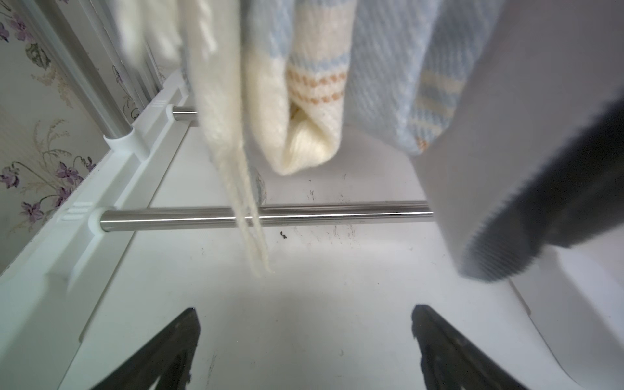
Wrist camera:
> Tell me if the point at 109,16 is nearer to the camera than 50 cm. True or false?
true
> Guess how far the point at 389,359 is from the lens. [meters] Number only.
0.151
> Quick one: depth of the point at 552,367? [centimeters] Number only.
14.6
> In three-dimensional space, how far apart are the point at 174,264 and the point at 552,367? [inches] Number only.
11.3
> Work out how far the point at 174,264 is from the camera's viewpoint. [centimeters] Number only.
18.8
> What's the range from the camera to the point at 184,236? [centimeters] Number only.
20.6
